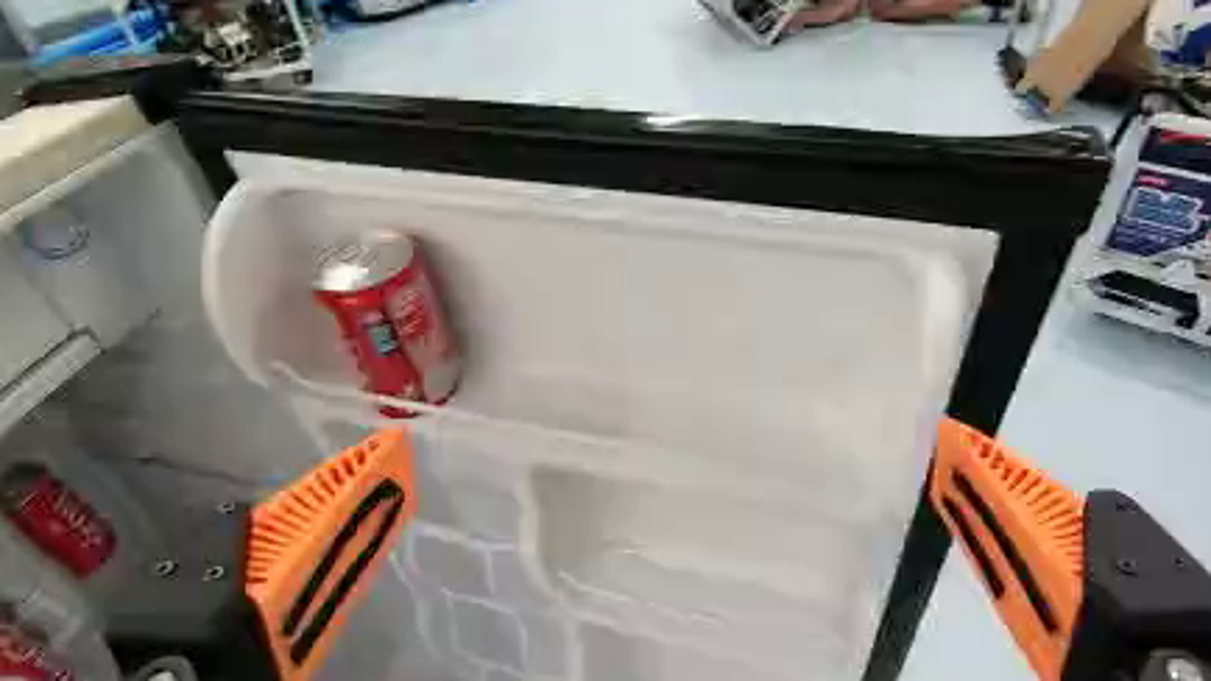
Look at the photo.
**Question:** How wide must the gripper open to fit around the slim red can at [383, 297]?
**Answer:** Approx. 2.1 inches

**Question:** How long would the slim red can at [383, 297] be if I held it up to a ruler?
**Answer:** Approx. 4.1 inches

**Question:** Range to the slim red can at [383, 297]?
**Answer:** Approx. 13.8 inches

